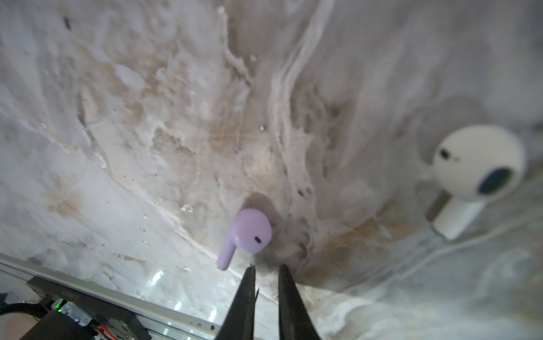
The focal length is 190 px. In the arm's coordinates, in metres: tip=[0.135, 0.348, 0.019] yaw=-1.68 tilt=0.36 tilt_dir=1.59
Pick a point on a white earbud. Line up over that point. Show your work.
White earbud: pixel (476, 173)
Going straight down, the gripper lands at: (268, 269)
Offset right in the picture ≈ 0.049 m
Offset up in the picture ≈ 0.071 m
Picture right, in the arm's axes = (cos(yaw), sin(yaw)) = (cos(-1.68), sin(-1.68)) = (-0.109, -0.994)
Picture up, in the arm's axes = (-sin(yaw), cos(yaw)) = (0.994, -0.109)
Move = offset right × picture right + offset up × picture up = 0.049 × (-0.109, -0.994) + 0.071 × (0.994, -0.109) = (0.065, -0.056) m
Goal = tip + move = (0.135, 0.348) + (0.065, -0.056) = (0.200, 0.292) m
Distance to move = √(0.065² + (-0.056)²) = 0.086 m
Already lined up (within 0.02 m)? 0.086 ≥ 0.02, so no
